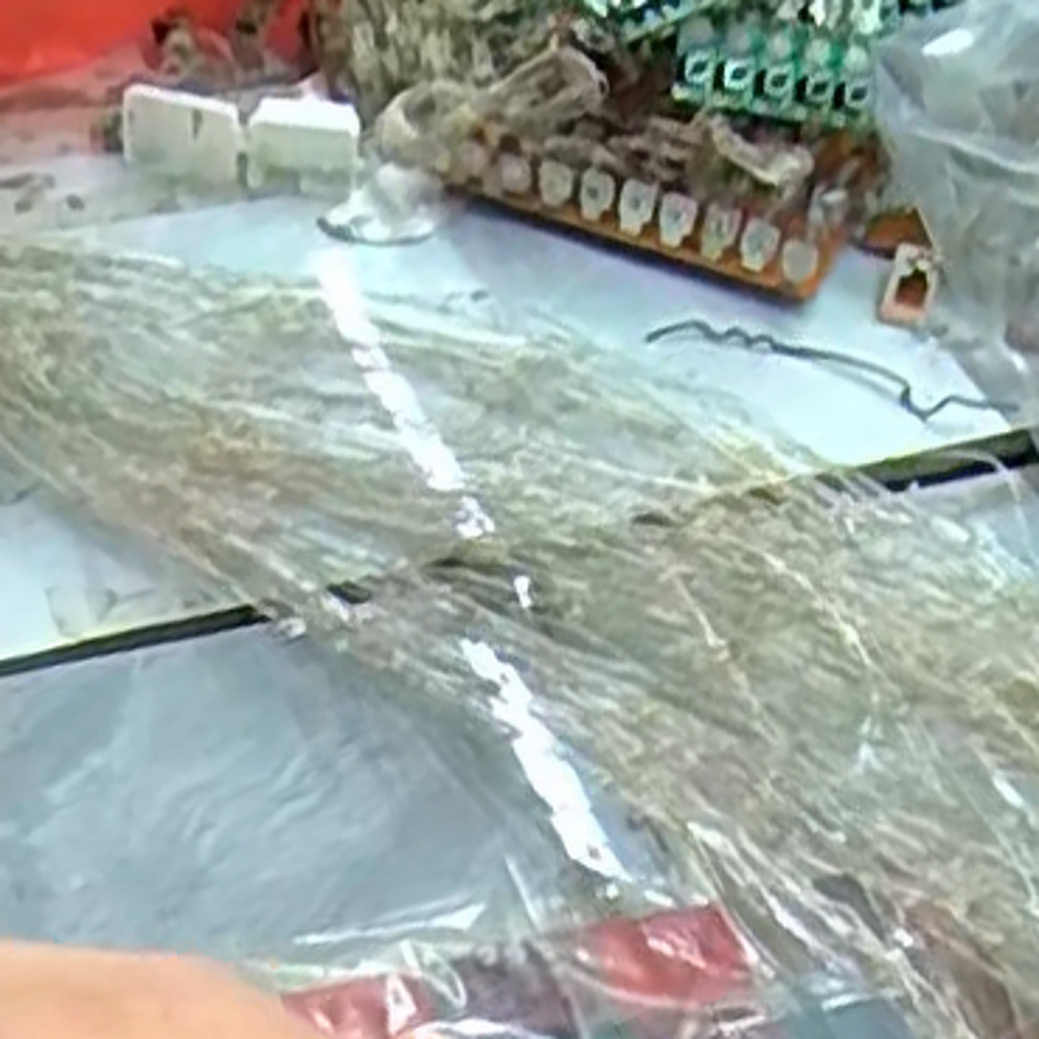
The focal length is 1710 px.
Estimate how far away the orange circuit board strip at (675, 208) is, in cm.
38.0
